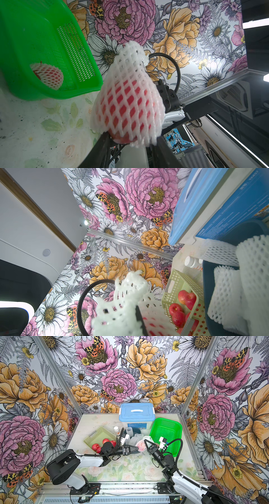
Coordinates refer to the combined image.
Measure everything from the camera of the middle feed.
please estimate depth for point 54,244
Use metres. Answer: 1.860 metres
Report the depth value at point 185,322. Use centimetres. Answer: 37.4 centimetres
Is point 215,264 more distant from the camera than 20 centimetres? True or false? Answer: True
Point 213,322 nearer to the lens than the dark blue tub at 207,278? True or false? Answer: True
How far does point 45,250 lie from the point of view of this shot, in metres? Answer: 1.728 metres
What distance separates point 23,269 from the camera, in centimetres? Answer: 156.4 centimetres
